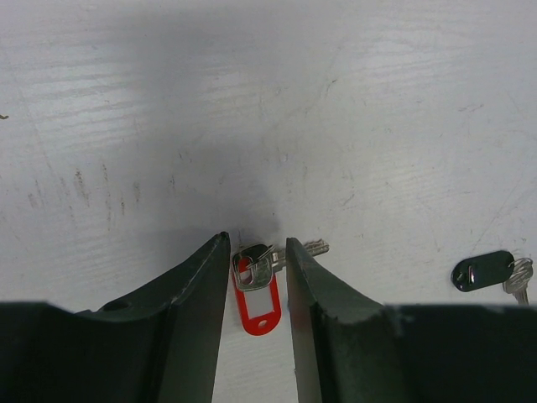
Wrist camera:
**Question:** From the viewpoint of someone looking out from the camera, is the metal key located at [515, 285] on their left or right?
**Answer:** Right

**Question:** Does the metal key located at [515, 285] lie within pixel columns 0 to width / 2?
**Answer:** No

